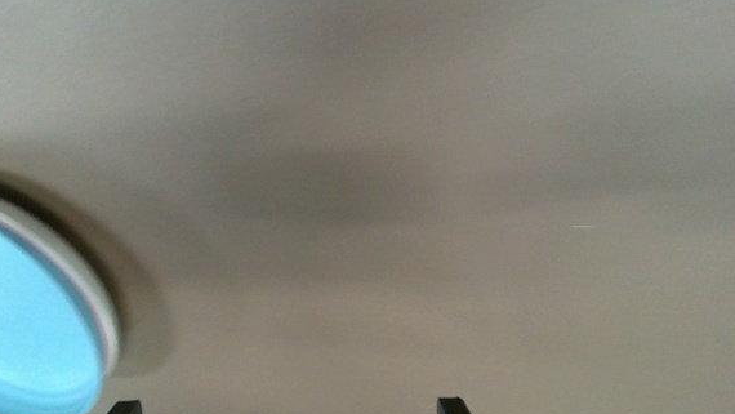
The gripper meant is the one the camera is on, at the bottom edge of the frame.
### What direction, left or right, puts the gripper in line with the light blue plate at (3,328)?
left

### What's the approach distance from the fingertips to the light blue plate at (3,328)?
8.9 inches

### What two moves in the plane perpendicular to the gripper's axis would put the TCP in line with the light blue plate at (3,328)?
9.6 inches left, 1.9 inches down

